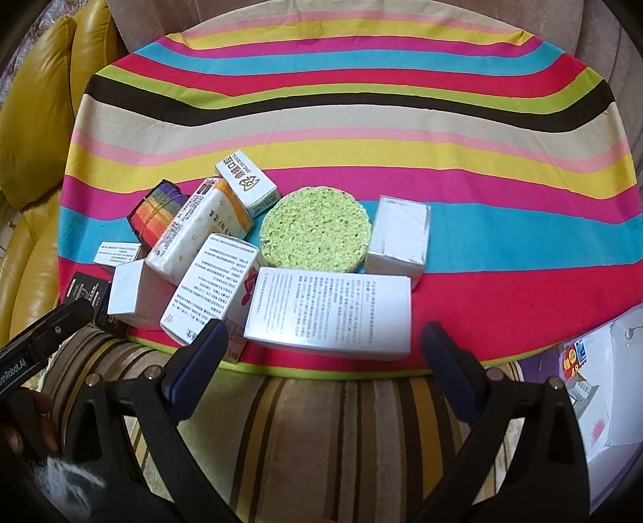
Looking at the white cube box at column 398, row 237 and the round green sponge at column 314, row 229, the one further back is the round green sponge.
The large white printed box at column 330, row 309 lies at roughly 11.8 centimeters from the camera.
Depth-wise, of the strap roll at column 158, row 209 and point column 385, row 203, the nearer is point column 385, row 203.
